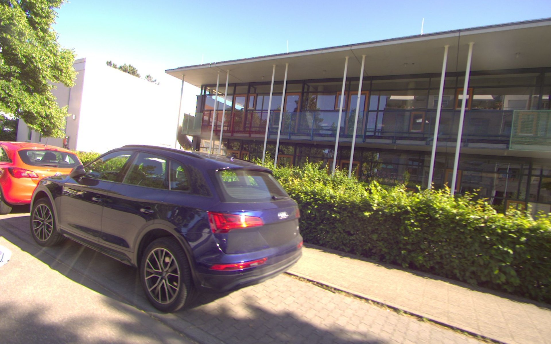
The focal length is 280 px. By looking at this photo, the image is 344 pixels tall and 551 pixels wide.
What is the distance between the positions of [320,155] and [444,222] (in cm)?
1226

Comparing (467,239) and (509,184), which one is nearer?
(467,239)

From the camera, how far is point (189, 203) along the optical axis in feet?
9.38

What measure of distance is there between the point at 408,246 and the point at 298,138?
9820 mm

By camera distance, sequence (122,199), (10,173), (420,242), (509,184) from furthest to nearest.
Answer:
1. (509,184)
2. (10,173)
3. (420,242)
4. (122,199)

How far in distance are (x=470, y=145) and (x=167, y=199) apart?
11.5 meters

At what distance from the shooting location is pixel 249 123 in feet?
52.4

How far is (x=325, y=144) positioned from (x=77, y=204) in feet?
42.5

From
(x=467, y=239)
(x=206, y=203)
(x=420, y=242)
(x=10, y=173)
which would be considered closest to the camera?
(x=206, y=203)

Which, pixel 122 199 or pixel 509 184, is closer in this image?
pixel 122 199

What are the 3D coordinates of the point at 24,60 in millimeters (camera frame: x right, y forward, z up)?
(-8607, 9668, 3911)

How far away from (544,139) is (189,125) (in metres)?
17.3

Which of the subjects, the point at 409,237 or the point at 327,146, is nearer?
the point at 409,237

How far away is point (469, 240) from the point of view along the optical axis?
4798mm

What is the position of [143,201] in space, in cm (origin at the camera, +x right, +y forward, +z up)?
(-146, 310, -23)

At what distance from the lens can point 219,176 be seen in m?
3.03

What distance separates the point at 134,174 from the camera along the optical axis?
3544 mm

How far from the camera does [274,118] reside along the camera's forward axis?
16950mm

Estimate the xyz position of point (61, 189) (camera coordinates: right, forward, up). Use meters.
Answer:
(-3.08, 4.05, -0.13)

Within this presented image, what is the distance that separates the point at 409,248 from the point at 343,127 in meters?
8.69

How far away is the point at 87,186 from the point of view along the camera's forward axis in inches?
145

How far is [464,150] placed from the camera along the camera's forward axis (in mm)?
11472

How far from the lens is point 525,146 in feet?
32.2
